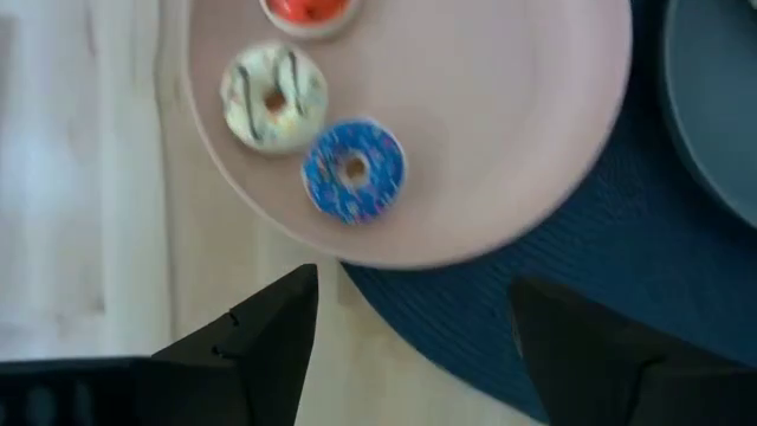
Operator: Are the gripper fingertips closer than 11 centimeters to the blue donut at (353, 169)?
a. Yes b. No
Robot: a
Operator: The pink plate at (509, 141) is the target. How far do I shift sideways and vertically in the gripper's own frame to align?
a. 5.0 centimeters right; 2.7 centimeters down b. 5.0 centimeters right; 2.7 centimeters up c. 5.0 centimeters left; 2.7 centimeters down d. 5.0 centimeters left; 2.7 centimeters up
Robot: b
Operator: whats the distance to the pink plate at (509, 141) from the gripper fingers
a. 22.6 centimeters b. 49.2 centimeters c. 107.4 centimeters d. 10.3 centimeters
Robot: d
